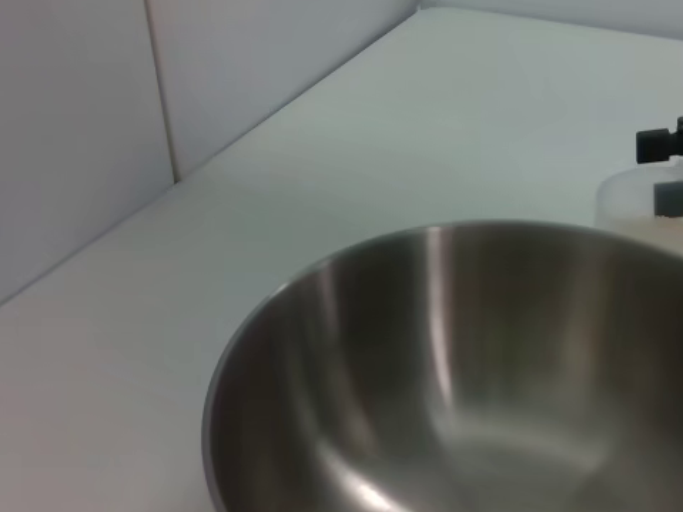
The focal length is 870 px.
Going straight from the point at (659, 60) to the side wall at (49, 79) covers 19 inches.
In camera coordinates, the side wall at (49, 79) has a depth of 19 inches.
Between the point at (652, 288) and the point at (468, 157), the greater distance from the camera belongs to the point at (468, 157).
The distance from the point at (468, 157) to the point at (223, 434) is 14 inches.
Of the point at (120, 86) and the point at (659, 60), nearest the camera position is the point at (120, 86).
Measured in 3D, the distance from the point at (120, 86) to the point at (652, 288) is 13 inches.
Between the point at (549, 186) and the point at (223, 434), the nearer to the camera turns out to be the point at (223, 434).
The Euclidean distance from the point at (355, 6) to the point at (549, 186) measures 11 inches.
